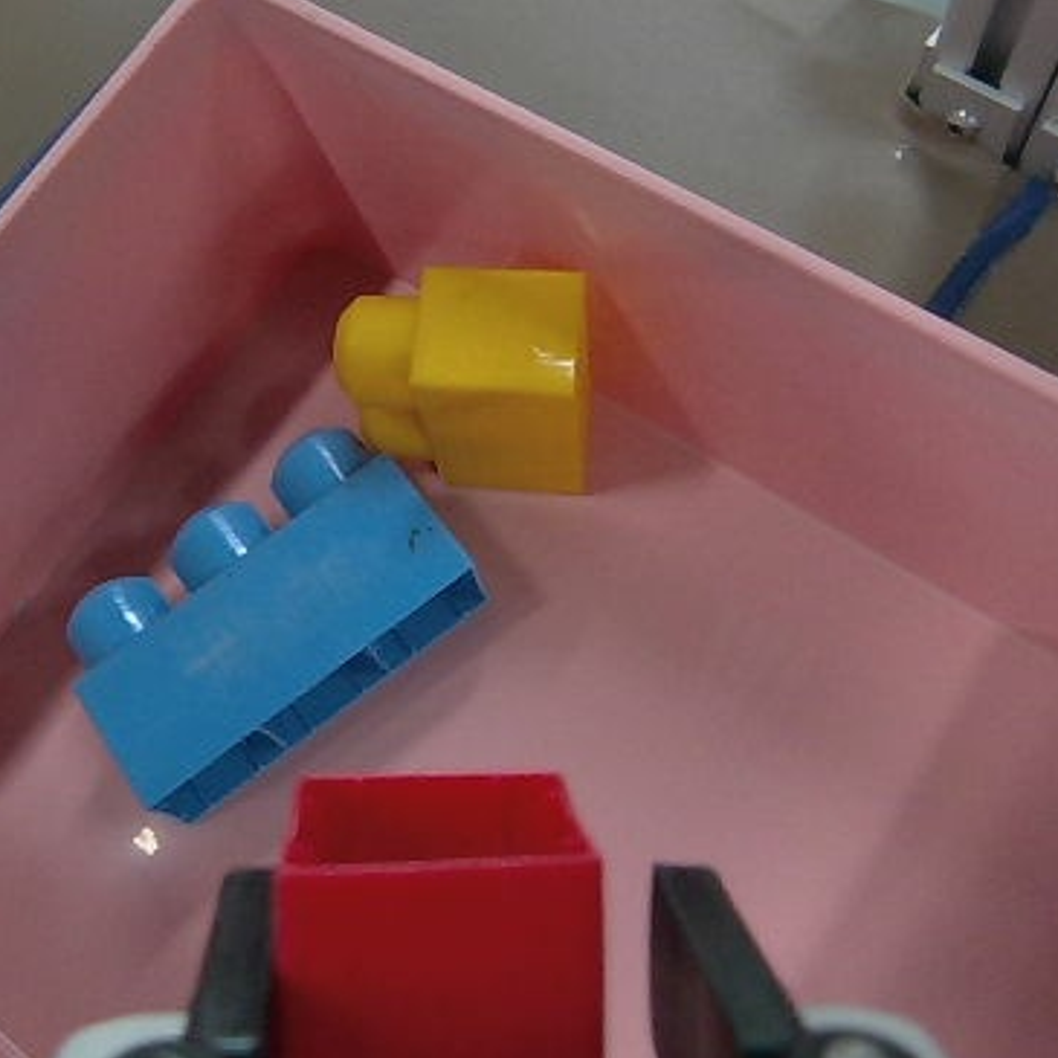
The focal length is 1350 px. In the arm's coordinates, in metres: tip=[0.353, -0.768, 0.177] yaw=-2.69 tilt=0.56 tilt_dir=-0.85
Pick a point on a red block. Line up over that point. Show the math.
Red block: pixel (436, 955)
Spot straight below the gripper: (467, 946)
Gap right in the picture ~ 0.000 m
Gap up in the picture ~ -0.004 m
Picture right, in the arm's axes = (cos(yaw), sin(yaw)) = (cos(-2.69), sin(-2.69)) = (-0.900, -0.436)
Picture up, in the arm's axes = (-sin(yaw), cos(yaw)) = (0.436, -0.900)
Move = gap right * picture right + gap up * picture up = 0.000 * (-0.900, -0.436) + (-0.004) * (0.436, -0.900) = (-0.002, 0.004) m
New position = tip + move = (0.353, -0.768) + (-0.002, 0.004) = (0.351, -0.764) m
Length of the move = sqrt((-0.002)**2 + 0.004**2) = 0.004 m
Lined up before moving (within 0.02 m)? 0.004 < 0.02, so yes
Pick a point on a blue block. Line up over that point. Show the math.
Blue block: pixel (279, 650)
Spot straight below the gripper: (467, 946)
Gap right in the picture ~ -0.055 m
Gap up in the picture ~ 0.077 m
Picture right, in the arm's axes = (cos(yaw), sin(yaw)) = (cos(-2.69), sin(-2.69)) = (-0.900, -0.436)
Picture up, in the arm's axes = (-sin(yaw), cos(yaw)) = (0.436, -0.900)
Move = gap right * picture right + gap up * picture up = -0.055 * (-0.900, -0.436) + 0.077 * (0.436, -0.900) = (0.083, -0.045) m
New position = tip + move = (0.353, -0.768) + (0.083, -0.045) = (0.436, -0.813) m
Length of the move = sqrt(0.083**2 + (-0.045)**2) = 0.094 m
Lined up before moving (within 0.02 m)? 0.094 >= 0.02, so no
